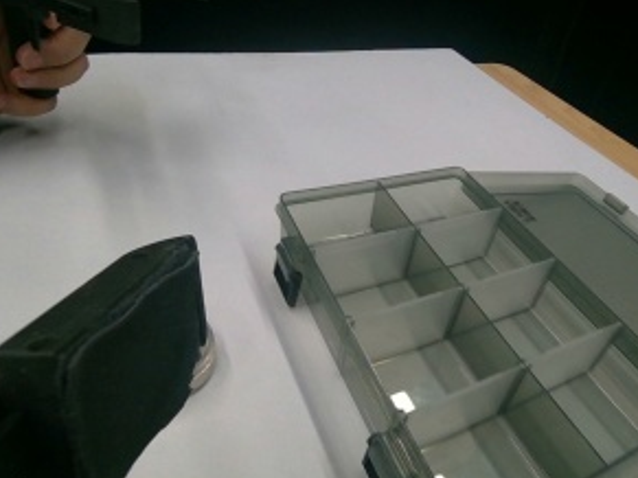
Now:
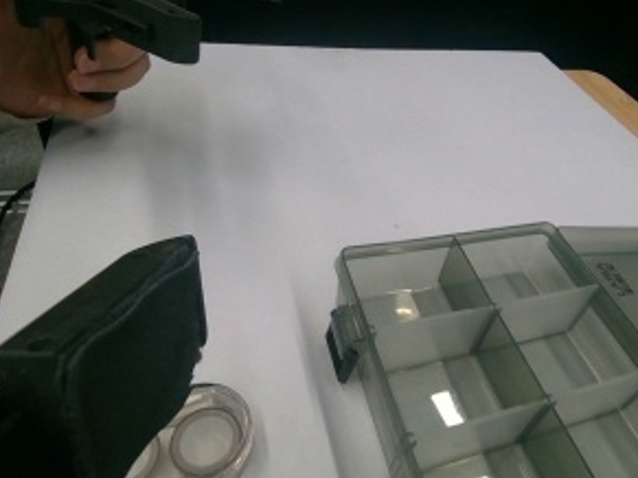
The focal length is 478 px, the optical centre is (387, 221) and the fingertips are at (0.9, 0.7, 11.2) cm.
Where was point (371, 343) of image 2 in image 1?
[313, 263]
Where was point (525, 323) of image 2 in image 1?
[447, 246]
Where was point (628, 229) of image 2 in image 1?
[531, 174]
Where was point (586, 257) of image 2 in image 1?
[497, 196]
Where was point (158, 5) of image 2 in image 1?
out of view
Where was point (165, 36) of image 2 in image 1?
[108, 19]
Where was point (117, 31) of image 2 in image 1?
[63, 16]
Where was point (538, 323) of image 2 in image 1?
[458, 248]
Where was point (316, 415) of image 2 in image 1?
[272, 336]
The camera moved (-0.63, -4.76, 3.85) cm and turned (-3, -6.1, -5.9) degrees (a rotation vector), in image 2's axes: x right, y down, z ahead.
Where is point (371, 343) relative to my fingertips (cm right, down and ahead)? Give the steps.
In image 1: (313, 263)
Lens distortion: small
Without the rotation = (313, 263) rotated by (3, 6.1, 5.9) degrees = (362, 232)
Disparity in y = 232 − 343 = -111 px
Pixels from centre = 232 − 221 = 11 px
Depth = (focal length × move down − pixels from centre × move ahead) ÷ disparity = (478 × (-4.76) − 11 × 3.85) ÷ (-111) = (-2275.28 − 42.35) ÷ (-111) = -2317.63 ÷ (-111) = 20.9 cm
Right of the camera = (x − centre x) × depth ÷ focal length = (371 − 387) × 20.9 ÷ 478 = -0.7 cm
Down from the camera = (y − centre y) × depth ÷ focal length = (343 − 221) × 20.9 ÷ 478 = 5.3 cm
Offset = (right, down, depth) − fingertips = (-0.7, 5.3, 20.9) − (0.9, 0.7, 11.2) = (-1.6, 4.6, 9.7) cm
Would closing now pinch that exact spot? no
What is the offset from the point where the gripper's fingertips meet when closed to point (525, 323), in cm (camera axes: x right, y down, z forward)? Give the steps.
In image 1: (447, 246)
Lens distortion: small
Without the rotation = (447, 246) rotated by (3, 6.1, 5.9) degrees = (498, 230)
Disparity in y = 230 − 323 = -93 px
Pixels from centre = 230 − 221 = 9 px
Depth = (focal length × move down − pixels from centre × move ahead) ÷ disparity = (478 × (-4.76) − 9 × 3.85) ÷ (-93) = (-2275.28 − 34.65) ÷ (-93) = -2309.93 ÷ (-93) = 24.8 cm
Right of the camera = (x − centre x) × depth ÷ focal length = (525 − 387) × 24.8 ÷ 478 = 7.2 cm
Down from the camera = (y − centre y) × depth ÷ focal length = (323 − 221) × 24.8 ÷ 478 = 5.3 cm
Offset = (right, down, depth) − fingertips = (7.2, 5.3, 24.8) − (0.9, 0.7, 11.2) = (6.3, 4.6, 13.6) cm
Would closing now pinch that exact spot? no
